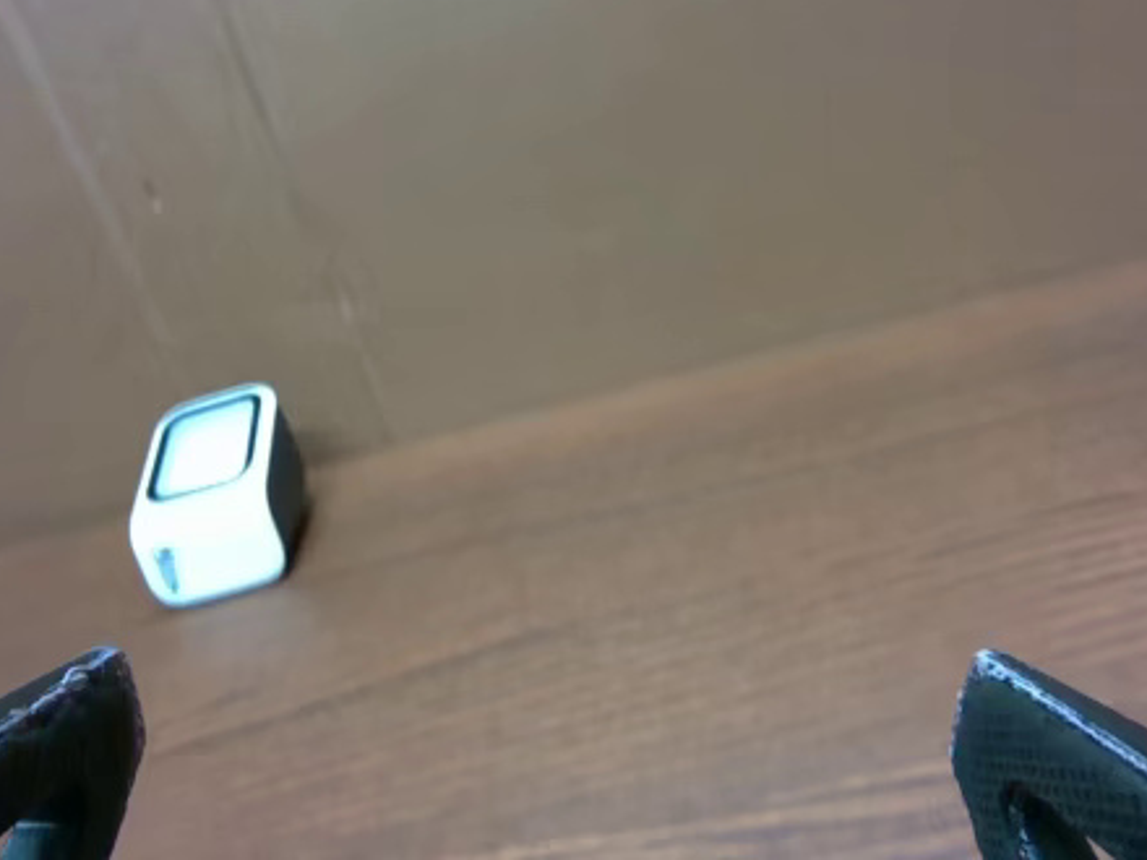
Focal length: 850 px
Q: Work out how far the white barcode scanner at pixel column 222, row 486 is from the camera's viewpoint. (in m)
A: 0.521 metres.
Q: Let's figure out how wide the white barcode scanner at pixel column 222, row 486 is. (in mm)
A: 110 millimetres.
